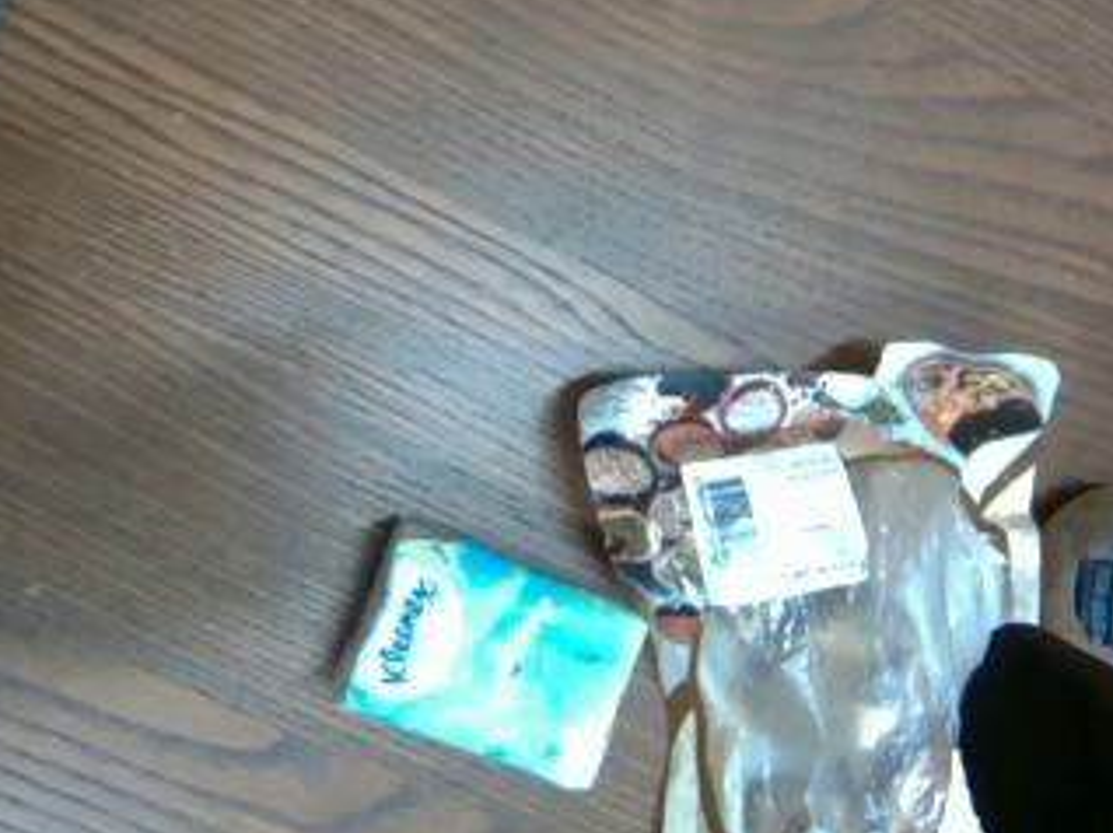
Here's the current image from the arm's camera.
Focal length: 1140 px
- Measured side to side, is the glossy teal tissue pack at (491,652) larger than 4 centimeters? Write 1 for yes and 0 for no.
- 1
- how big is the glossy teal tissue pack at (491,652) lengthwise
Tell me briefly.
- That's around 7.5 centimeters.
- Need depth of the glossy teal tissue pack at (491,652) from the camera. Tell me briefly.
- Depth: 30.9 centimeters.
